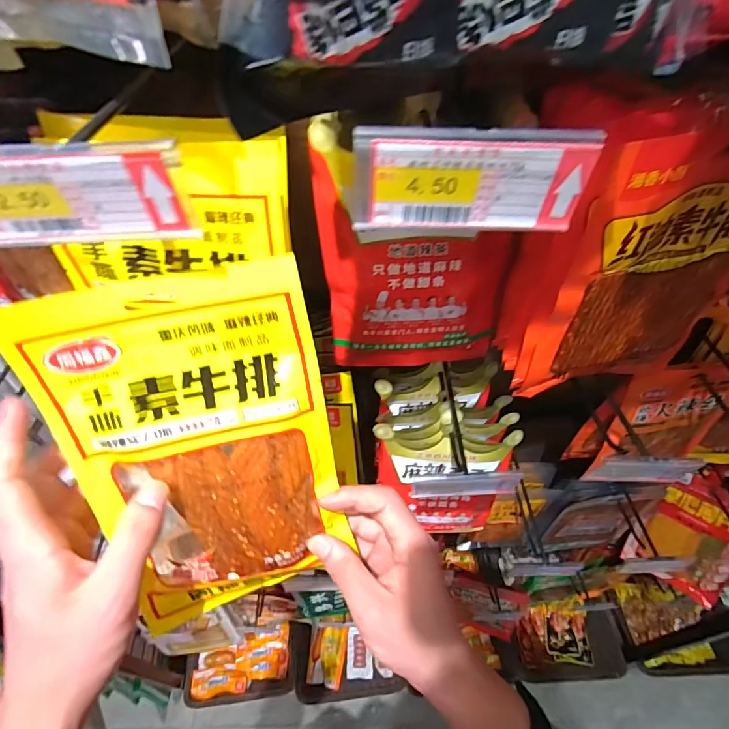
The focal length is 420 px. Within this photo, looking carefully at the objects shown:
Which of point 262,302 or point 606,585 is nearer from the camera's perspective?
point 262,302

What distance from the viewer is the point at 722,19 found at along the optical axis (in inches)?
8.23

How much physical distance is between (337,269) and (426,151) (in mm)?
231

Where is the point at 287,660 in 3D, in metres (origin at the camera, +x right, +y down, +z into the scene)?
(-0.215, 0.823, 1.182)

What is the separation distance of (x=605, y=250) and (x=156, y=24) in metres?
0.29

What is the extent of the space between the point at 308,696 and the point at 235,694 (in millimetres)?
194

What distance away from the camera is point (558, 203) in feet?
0.64

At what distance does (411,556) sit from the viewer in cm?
28.6

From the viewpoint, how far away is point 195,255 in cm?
28.4

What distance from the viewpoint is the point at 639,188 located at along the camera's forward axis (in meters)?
0.27

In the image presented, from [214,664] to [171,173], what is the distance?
1.39 meters

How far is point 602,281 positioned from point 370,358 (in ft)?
0.80

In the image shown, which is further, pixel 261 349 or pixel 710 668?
pixel 710 668

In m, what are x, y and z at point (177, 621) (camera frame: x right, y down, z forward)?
(-0.141, 0.193, 0.319)

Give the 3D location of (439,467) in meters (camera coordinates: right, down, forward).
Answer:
(0.094, 0.129, 0.529)

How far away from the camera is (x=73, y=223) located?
0.648 ft

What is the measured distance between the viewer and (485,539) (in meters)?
0.87

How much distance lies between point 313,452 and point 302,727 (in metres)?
1.35

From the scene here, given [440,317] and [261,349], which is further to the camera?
[440,317]

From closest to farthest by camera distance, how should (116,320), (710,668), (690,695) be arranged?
1. (116,320)
2. (710,668)
3. (690,695)

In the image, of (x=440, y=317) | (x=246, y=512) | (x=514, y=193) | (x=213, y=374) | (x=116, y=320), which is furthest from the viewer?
(x=440, y=317)

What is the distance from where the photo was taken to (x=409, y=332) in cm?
44.2

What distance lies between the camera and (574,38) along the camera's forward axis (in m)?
0.15
